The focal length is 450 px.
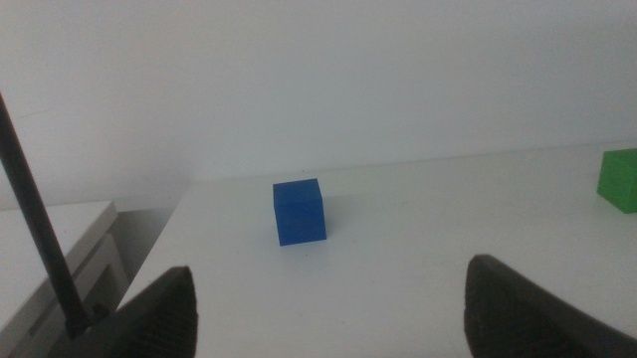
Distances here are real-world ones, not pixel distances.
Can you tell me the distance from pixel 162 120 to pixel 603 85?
0.607 m

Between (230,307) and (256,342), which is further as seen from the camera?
(230,307)

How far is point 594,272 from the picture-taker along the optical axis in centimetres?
39.3

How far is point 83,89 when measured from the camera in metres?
0.609

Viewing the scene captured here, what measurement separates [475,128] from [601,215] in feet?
0.690

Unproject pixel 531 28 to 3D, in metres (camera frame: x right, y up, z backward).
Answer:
(0.275, 0.194, -0.582)

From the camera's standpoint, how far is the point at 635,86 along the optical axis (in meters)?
0.616

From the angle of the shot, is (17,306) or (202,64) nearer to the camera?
(17,306)

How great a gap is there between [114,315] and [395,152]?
0.588 metres

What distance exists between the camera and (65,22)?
570 millimetres

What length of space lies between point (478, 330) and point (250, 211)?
0.482 m

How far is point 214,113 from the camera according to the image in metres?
0.627

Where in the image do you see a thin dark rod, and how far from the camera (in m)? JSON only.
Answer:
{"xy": [41, 219], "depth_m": 0.429}

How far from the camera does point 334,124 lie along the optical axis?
2.086ft

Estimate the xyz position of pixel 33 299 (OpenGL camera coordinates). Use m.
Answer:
(-0.281, -0.119, -0.446)

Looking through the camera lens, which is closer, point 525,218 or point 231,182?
point 525,218

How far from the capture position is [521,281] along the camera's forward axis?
0.322ft

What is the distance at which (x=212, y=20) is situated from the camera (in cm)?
57.2
